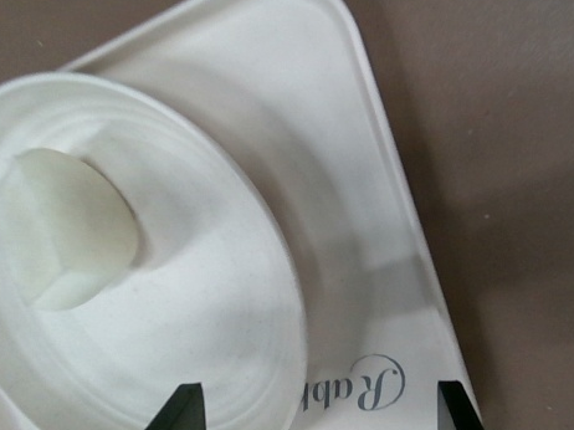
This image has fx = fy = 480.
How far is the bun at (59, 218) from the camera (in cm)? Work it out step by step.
Physical span ~ 6.7 cm
Opposite edges: (26, 152), (96, 293)
Span in the image = sqrt((96 - 26)**2 + (293 - 152)**2) = 157 px
Depth = focal length * physical span / span in the image = 480 * 6.7 / 157 = 20.5 cm
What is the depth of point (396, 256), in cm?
18.6
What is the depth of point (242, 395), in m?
0.229
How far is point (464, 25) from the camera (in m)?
0.159
